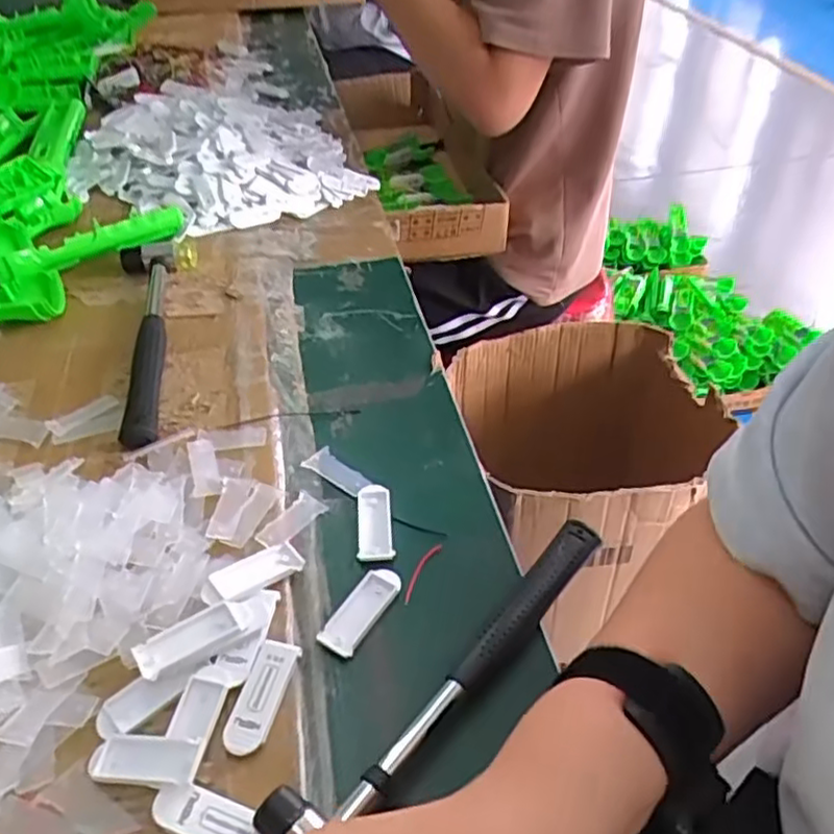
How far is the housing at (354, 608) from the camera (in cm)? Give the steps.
Opposite edges: (390, 570), (330, 651)
Actual span ≈ 5.6 cm
Span in the image = √((390 - 330)² + (651 - 570)²) = 101 px
Focal length ≈ 700 px
Depth = focal length × actual span / span in the image = 700 × 5.6 / 101 = 38.8 cm
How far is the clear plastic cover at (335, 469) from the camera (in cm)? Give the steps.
Opposite edges: (308, 457), (357, 497)
Actual span ≈ 4.2 cm
Span in the image = √((357 - 308)² + (497 - 457)²) = 63 px
Depth = focal length × actual span / span in the image = 700 × 4.2 / 63 = 46.7 cm
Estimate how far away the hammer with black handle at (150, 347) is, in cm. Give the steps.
Opposite edges: (149, 245), (145, 446)
Actual span ≈ 15.8 cm
Span in the image = √((149 - 145)² + (446 - 245)²) = 201 px
Depth = focal length × actual span / span in the image = 700 × 15.8 / 201 = 55.0 cm
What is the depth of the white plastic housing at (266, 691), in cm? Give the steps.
Opposite edges: (283, 642), (234, 756)
Actual span ≈ 6.2 cm
Span in the image = √((283 - 234)² + (756 - 642)²) = 124 px
Depth = focal length × actual span / span in the image = 700 × 6.2 / 124 = 35.0 cm
